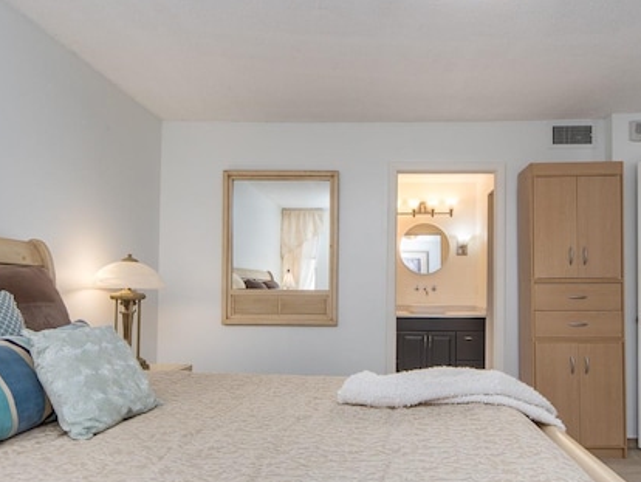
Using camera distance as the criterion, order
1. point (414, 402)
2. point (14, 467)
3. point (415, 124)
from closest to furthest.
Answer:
point (14, 467), point (414, 402), point (415, 124)

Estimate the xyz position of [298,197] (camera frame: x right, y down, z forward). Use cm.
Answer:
(-18, -34, 407)

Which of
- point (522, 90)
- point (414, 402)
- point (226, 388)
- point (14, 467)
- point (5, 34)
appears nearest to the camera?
point (14, 467)

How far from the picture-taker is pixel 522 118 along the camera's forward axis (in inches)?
155

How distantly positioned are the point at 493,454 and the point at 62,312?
1.74 meters

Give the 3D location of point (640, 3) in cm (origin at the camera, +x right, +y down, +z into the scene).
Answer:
(145, -106, 236)

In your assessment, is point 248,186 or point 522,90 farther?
point 248,186

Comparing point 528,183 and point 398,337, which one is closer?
point 528,183

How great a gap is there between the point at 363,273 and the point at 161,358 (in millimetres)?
1765

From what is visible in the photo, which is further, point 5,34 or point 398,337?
point 398,337

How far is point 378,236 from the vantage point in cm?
400

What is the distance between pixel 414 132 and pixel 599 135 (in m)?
1.41

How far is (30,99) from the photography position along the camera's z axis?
2612mm

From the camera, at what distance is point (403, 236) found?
5.65m

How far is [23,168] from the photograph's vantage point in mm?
2548

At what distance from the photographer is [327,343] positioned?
3.97m

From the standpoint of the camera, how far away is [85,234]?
121 inches

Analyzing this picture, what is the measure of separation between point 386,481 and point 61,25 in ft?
9.00

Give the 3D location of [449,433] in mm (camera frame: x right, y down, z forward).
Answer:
(353, 524, 1334)

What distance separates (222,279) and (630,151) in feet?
10.7

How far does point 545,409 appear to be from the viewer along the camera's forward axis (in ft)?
5.56

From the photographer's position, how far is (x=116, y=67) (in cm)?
318

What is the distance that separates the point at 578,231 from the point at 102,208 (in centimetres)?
319
